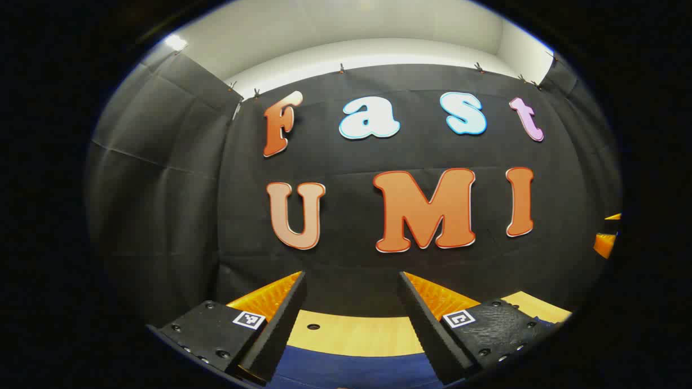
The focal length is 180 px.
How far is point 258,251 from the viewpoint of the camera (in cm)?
77.4

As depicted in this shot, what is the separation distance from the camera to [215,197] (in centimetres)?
78.5

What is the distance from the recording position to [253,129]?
0.84 metres

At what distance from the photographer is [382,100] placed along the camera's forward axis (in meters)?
0.69

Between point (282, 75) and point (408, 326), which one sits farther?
point (282, 75)

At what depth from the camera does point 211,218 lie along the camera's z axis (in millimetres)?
736

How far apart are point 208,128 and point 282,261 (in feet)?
3.12

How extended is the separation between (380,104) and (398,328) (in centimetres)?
111.6

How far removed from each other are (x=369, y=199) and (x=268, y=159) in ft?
1.78

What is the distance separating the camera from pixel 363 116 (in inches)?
27.80

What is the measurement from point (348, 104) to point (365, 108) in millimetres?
85

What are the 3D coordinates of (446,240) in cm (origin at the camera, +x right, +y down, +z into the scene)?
(35.8, 18.7, 55.5)

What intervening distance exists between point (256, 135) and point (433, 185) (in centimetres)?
89.5

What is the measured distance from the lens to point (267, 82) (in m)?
0.92

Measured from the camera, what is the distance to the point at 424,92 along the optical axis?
0.63 meters

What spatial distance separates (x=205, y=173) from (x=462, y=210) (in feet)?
3.91

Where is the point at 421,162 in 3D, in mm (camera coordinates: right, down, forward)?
(277, -135, 619)

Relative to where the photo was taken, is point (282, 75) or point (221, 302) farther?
point (282, 75)

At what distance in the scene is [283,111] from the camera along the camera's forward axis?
2.756 feet

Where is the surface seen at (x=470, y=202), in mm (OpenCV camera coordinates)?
(450, 30, 544)

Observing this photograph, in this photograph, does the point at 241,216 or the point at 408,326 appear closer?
the point at 408,326
